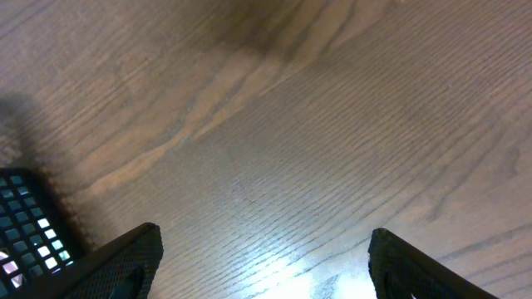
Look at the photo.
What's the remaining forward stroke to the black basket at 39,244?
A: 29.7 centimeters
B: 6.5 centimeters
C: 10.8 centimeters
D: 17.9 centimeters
C
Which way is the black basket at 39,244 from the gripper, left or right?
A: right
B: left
B
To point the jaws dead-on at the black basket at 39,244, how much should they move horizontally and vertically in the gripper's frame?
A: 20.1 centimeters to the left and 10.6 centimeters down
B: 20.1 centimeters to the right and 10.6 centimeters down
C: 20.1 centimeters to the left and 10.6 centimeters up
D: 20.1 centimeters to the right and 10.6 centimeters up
A
